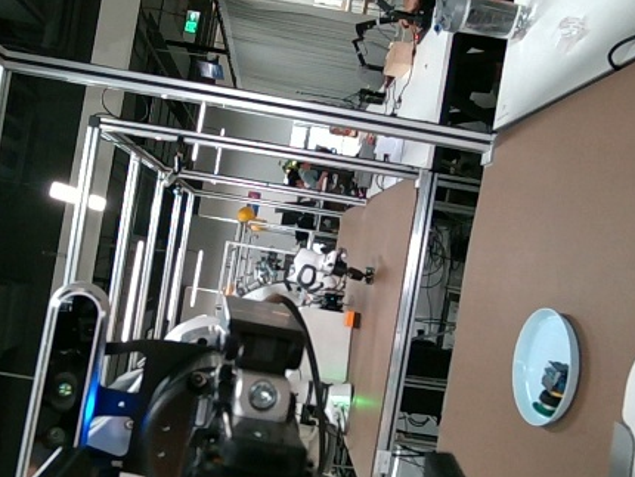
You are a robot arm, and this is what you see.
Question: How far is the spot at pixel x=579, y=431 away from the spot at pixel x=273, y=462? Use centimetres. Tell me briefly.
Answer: Close to 71.8 cm.

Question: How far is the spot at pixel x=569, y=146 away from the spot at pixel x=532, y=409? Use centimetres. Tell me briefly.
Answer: Close to 44.9 cm.

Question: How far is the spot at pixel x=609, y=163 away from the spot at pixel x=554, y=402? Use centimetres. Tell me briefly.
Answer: Close to 36.7 cm.

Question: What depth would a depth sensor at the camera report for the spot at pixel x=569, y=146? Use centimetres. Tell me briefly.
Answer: 99.8 cm from the camera.

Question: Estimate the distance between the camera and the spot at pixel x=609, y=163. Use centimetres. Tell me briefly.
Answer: Maybe 86.2 cm.

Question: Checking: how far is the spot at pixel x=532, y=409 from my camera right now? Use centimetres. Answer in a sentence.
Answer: The camera is 91.7 cm from the spot at pixel x=532, y=409.

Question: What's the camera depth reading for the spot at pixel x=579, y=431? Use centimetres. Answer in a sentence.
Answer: It's about 81.0 cm away.

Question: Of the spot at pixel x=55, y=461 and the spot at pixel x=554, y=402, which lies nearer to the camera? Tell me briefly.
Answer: Should be the spot at pixel x=55, y=461.

